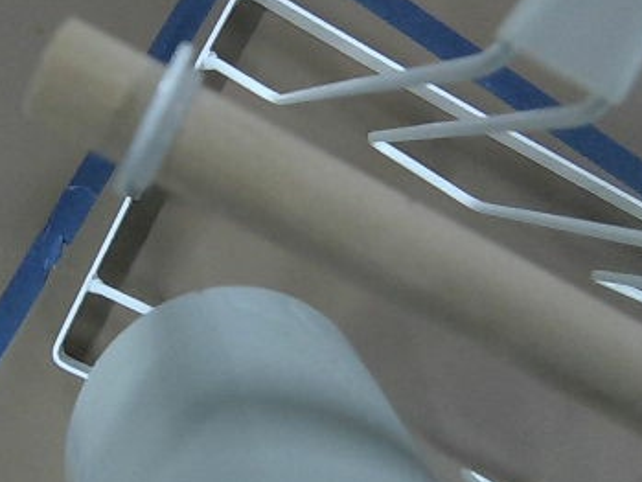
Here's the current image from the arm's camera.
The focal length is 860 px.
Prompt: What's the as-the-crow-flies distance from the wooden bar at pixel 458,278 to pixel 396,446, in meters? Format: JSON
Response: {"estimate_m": 0.049}

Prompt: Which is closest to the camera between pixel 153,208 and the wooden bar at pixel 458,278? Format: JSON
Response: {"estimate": "wooden bar at pixel 458,278"}

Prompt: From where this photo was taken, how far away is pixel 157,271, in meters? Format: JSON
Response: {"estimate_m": 0.272}

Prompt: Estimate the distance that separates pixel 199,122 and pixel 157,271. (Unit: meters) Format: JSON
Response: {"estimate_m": 0.180}

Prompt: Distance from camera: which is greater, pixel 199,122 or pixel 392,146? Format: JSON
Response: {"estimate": "pixel 392,146"}

